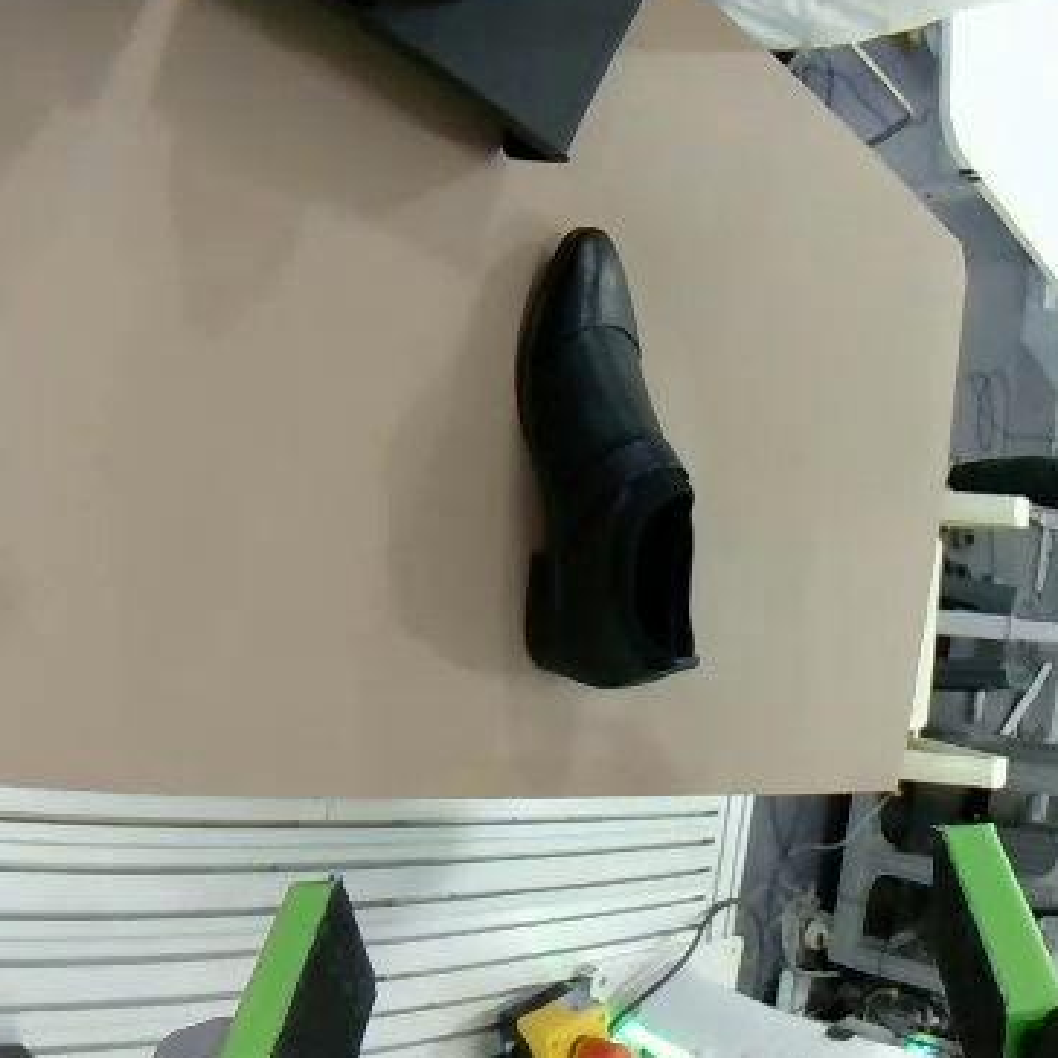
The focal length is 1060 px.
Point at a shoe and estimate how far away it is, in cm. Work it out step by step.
Pixel: (608, 579)
Opposite edges: (597, 230), (614, 686)
Apparent size = √((614 − 597)² + (686 − 230)²) = 456 px
Real size ≈ 27.1 cm
Depth = focal length × real size / apparent size = 1060 × 27.1 / 456 = 63.0 cm
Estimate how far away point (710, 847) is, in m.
1.045
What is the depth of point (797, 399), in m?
0.849
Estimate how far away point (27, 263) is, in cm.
38.9
